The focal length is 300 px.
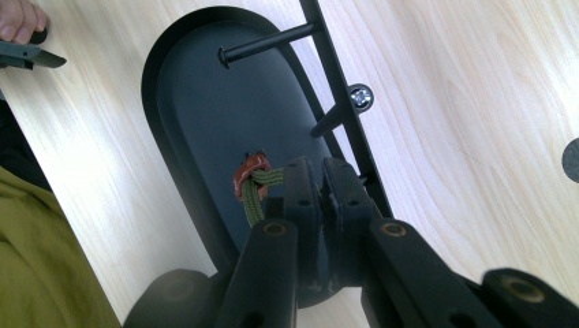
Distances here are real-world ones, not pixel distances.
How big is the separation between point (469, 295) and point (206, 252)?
11.47 inches

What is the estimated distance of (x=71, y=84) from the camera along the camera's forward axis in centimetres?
30.2

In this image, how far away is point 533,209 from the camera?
0.307m

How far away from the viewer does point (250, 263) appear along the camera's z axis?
0.060 metres

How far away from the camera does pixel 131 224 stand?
30.7 centimetres

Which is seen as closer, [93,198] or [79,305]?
[93,198]

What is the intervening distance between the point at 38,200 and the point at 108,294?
167 mm

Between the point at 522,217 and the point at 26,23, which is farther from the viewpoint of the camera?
the point at 522,217

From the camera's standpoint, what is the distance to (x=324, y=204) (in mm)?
96

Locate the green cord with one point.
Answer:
(253, 200)

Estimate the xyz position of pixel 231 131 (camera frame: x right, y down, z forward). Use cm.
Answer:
(-5.8, -3.4, 30.3)

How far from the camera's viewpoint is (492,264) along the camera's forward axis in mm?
310

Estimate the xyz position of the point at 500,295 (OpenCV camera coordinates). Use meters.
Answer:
(0.038, 0.024, 0.053)

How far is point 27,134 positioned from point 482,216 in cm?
48.0

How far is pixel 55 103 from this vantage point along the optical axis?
0.303 m

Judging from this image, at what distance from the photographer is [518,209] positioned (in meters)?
0.307

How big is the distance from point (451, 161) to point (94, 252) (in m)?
0.383
